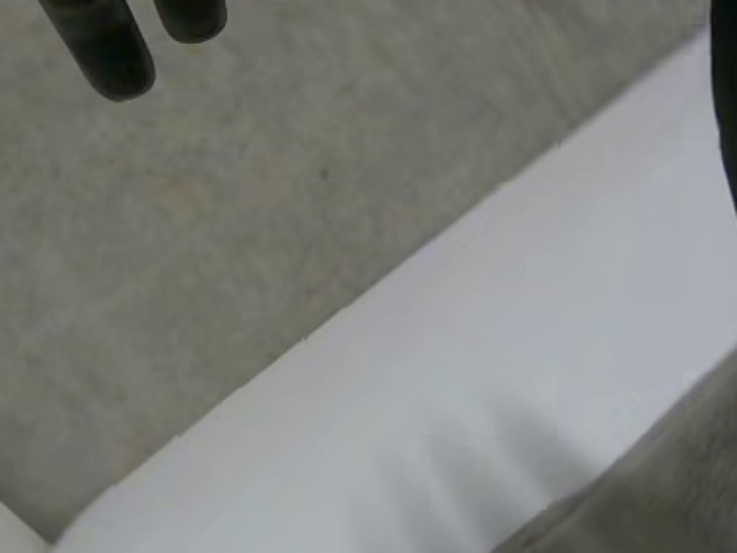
camera-to-pixel (149, 267) distance:
25 inches
pixel (273, 125) distance to camera:
25 inches
pixel (386, 186) depth from viewpoint:
26 inches
pixel (149, 364) to pixel (301, 186) straight line:
7 inches
foreground pick, pixel (253, 530) vs pixel (226, 198):
pixel (253, 530)
sensor-to-pixel (301, 186) distance:
25 inches
est. distance pixel (226, 198) to pixel (149, 267):
3 inches
